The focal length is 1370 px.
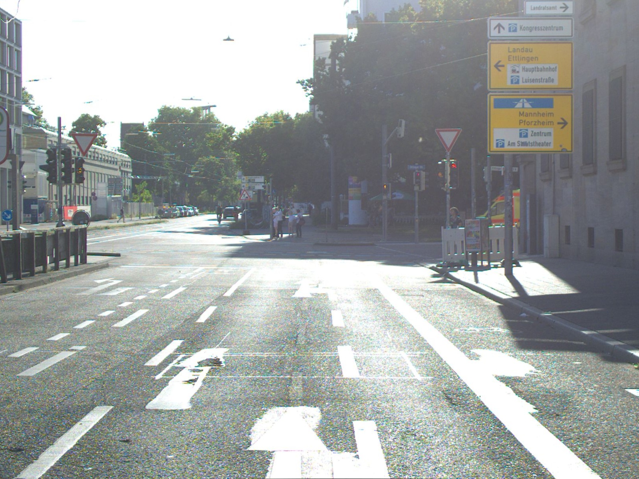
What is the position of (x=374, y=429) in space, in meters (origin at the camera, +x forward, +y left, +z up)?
(9.64, -0.39, -1.33)

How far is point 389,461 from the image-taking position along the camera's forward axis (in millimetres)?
8415

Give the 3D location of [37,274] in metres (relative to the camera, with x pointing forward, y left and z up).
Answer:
(29.06, 5.97, -0.73)

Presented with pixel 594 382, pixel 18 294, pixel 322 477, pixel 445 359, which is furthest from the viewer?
pixel 18 294

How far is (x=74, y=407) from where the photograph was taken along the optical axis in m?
10.6

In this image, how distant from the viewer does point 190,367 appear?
13426mm

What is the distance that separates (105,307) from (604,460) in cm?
1403

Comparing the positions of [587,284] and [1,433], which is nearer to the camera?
[1,433]

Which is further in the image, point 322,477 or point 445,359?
point 445,359

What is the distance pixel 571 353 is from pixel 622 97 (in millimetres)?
19249

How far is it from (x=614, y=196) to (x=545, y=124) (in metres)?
3.96

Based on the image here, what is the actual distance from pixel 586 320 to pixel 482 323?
4.61 feet

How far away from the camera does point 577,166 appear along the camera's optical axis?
3901 centimetres

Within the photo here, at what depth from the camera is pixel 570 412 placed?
10.6 meters

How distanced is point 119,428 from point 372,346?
620 cm

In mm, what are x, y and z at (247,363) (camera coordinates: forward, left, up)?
(13762, 725, -1232)

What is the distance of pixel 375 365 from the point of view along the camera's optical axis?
13.6 m

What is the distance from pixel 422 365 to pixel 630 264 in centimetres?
1923

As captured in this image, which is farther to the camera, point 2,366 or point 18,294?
point 18,294

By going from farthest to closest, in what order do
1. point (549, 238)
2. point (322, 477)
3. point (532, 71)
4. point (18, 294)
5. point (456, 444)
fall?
1. point (549, 238)
2. point (532, 71)
3. point (18, 294)
4. point (456, 444)
5. point (322, 477)

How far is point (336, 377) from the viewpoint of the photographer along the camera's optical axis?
1264cm

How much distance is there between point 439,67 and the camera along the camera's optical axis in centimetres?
7807

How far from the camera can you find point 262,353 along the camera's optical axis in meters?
14.7
